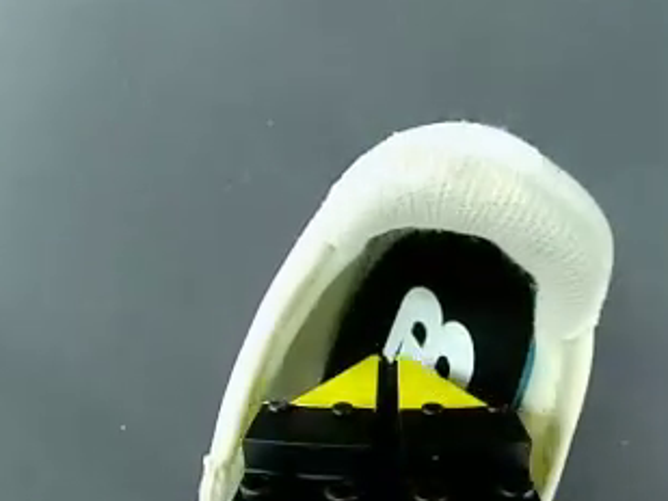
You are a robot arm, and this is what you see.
Of the spot at <316, 417> and the spot at <608, 52>, the one in front from the camera's view is the spot at <316, 417>.
The real-world distance between the spot at <608, 52> and the spot at <109, 430> is approximately 29.1 centimeters.
Of the spot at <109, 430> and the spot at <638, 286>, the one sitting further away is the spot at <109, 430>.
